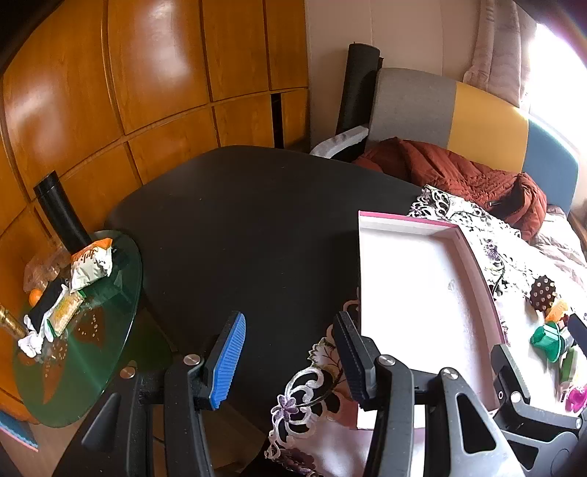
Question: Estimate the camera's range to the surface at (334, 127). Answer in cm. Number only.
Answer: 125.1

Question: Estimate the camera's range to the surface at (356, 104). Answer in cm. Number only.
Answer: 90.2

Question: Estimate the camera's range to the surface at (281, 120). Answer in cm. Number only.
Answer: 106.6

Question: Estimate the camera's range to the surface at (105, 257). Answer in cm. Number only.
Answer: 30.8

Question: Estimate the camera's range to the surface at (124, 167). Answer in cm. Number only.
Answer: 55.4

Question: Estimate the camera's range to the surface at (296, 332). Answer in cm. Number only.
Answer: 23.6

